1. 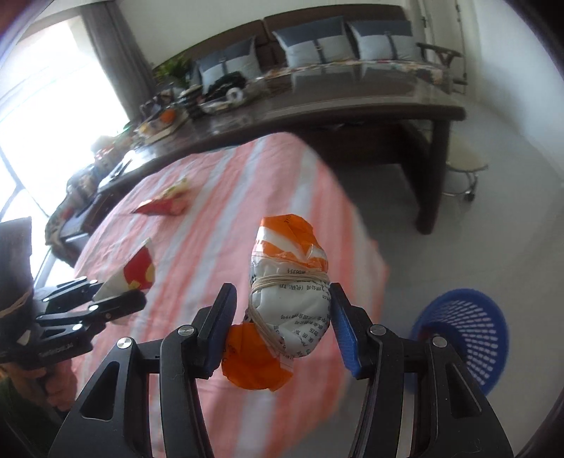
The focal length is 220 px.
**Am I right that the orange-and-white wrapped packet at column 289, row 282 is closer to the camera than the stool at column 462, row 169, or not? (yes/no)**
yes

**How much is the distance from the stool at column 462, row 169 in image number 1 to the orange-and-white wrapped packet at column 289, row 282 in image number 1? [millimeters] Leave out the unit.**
827

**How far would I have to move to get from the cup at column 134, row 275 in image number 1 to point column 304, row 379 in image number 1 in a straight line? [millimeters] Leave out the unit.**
165

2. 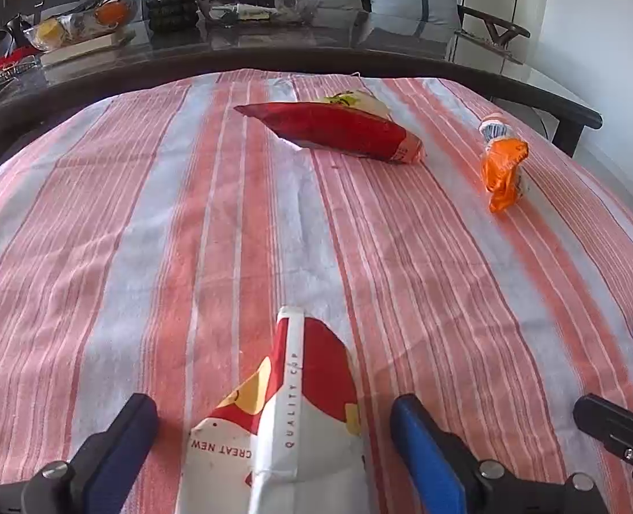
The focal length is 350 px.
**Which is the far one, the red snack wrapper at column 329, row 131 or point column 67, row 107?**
point column 67, row 107

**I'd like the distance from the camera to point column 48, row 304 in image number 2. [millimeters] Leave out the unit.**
130

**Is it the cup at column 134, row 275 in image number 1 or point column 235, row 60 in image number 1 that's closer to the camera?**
cup at column 134, row 275 in image number 1

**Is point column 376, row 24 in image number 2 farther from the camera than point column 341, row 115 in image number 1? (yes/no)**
yes

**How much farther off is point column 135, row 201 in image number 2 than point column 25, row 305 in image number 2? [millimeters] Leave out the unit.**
60

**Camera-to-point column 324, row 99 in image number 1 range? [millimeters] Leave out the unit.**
478

